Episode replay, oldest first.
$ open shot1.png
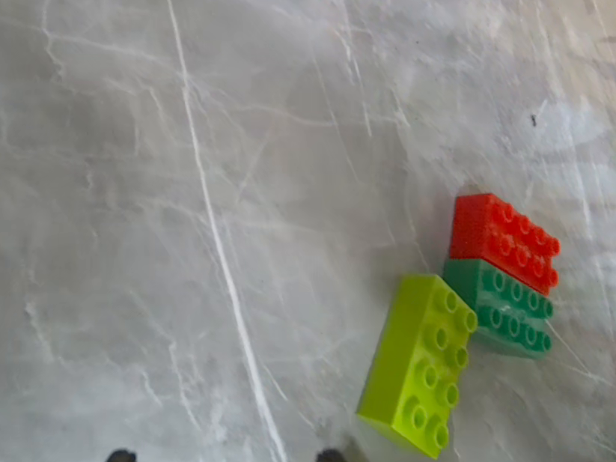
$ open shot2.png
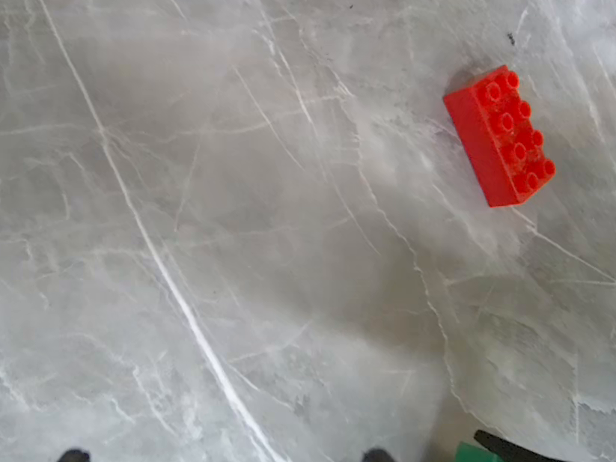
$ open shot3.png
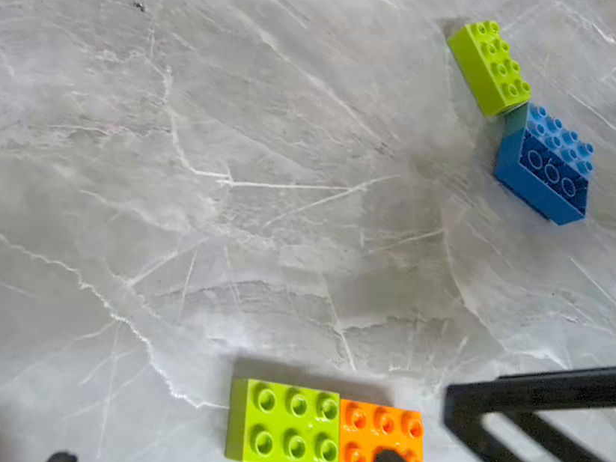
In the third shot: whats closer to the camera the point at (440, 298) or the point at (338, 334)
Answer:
point at (338, 334)
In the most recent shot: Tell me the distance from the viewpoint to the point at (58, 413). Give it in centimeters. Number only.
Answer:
19.7
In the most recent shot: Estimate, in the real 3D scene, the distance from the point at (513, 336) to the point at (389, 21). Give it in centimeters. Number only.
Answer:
21.8
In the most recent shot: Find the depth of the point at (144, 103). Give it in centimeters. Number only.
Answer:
25.4
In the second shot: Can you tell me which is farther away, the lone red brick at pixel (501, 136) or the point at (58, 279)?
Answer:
lone red brick at pixel (501, 136)
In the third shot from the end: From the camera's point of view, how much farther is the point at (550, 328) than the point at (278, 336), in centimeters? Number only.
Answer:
14.6
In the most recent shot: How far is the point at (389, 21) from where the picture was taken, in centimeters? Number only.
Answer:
37.5
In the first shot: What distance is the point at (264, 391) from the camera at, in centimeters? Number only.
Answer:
19.0
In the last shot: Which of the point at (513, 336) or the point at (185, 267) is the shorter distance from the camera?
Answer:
point at (185, 267)
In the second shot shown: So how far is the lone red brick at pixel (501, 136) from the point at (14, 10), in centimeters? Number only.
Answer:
23.8
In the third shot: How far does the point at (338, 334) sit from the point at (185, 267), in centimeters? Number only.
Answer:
9.1
